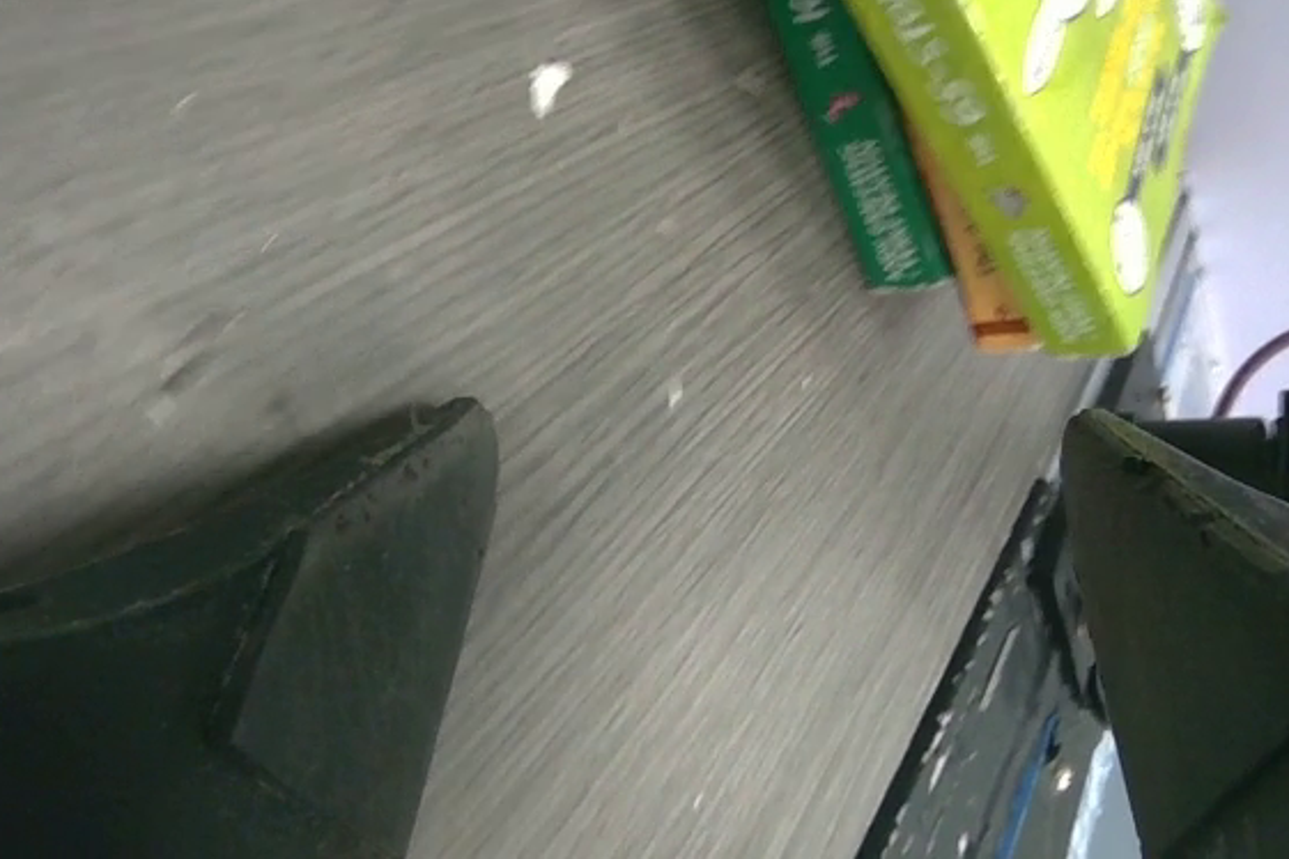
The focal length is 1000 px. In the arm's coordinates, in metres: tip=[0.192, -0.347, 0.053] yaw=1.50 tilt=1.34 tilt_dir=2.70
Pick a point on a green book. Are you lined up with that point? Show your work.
Green book: at (844, 90)
Where the gripper would land if it went straight down: (575, 451)
Error right in the image ≈ 0.059 m
Error up in the image ≈ 0.088 m
Image right, in the arm's axes = (cos(yaw), sin(yaw)) = (cos(1.50), sin(1.50)) = (0.071, 0.997)
Image up, in the arm's axes = (-sin(yaw), cos(yaw)) = (-0.997, 0.071)
Move = error right × image right + error up × image up = 0.059 × (0.071, 0.997) + 0.088 × (-0.997, 0.071) = (-0.084, 0.065) m
New position = tip + move = (0.192, -0.347) + (-0.084, 0.065) = (0.108, -0.282) m
Length of the move = √((-0.084)² + 0.065²) = 0.106 m
Lined up (within 0.02 m)? 0.106 ≥ 0.02, so no
